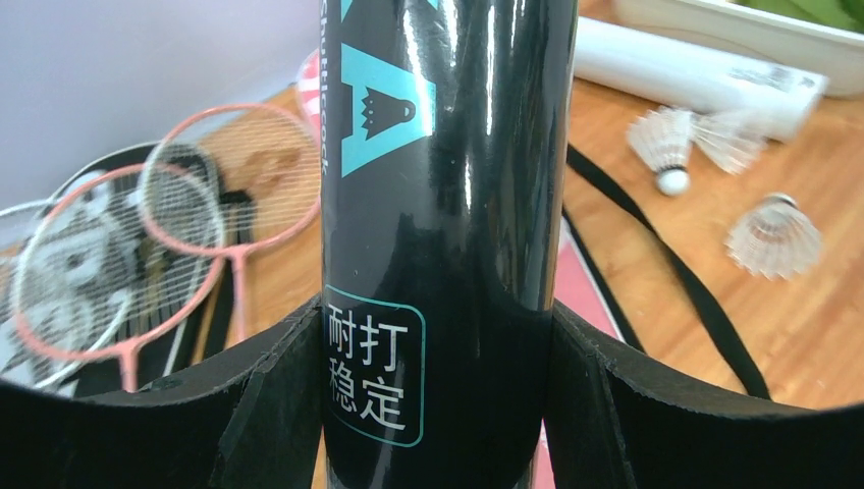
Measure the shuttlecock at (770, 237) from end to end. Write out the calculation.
Physical size ~ 6.1 cm
Edges: (749, 212), (799, 272)
Apparent size = sqrt((799 - 749)**2 + (272 - 212)**2) = 78 px
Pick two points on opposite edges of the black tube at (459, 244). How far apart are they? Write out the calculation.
Physical size ~ 5.5 cm
Edges: (324, 244), (556, 244)
Apparent size = 556 - 324 = 232 px
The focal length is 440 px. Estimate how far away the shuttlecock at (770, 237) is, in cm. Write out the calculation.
Depth = focal length * physical size / apparent size = 440 * 6.1 / 78 = 34.4 cm
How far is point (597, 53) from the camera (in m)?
0.503
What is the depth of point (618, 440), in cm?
7.6
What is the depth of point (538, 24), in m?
0.088
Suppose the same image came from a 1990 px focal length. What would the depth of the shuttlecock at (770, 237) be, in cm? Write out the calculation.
Depth = focal length * physical size / apparent size = 1990 * 6.1 / 78 = 155.6 cm
